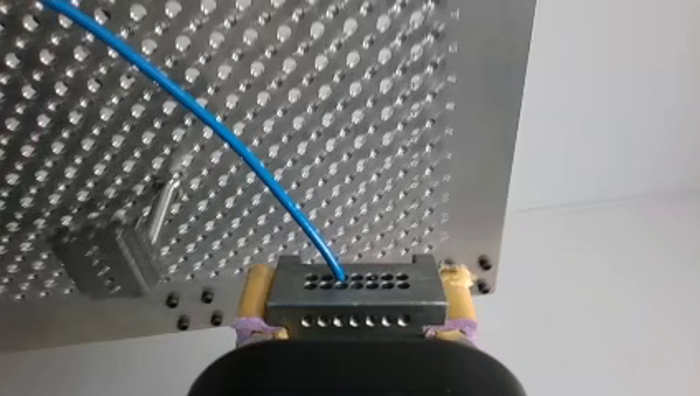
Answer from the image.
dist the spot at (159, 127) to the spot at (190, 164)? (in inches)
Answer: 1.3 in
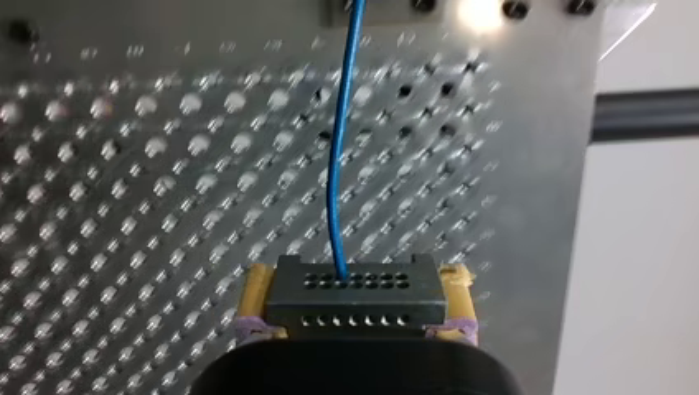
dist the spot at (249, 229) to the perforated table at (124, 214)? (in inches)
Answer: 2.4 in
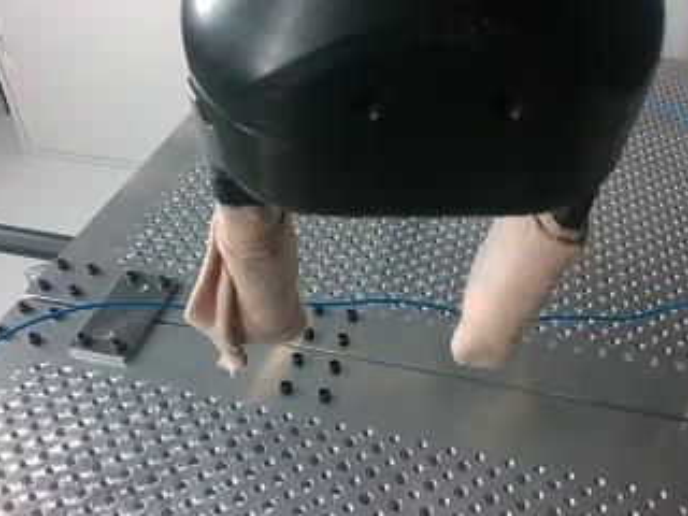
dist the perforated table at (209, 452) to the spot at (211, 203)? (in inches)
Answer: 12.2 in
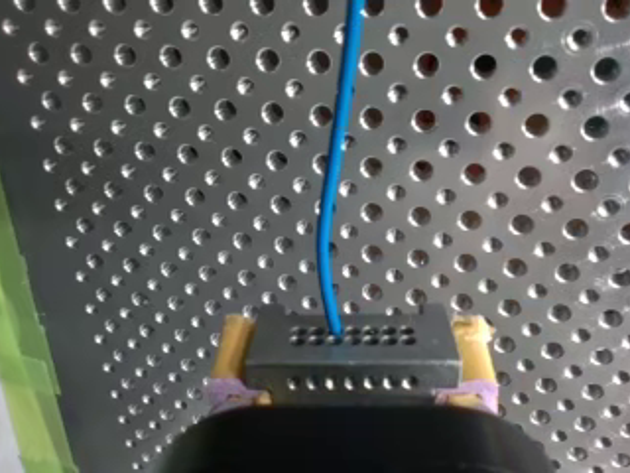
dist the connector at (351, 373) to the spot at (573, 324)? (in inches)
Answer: 6.9 in
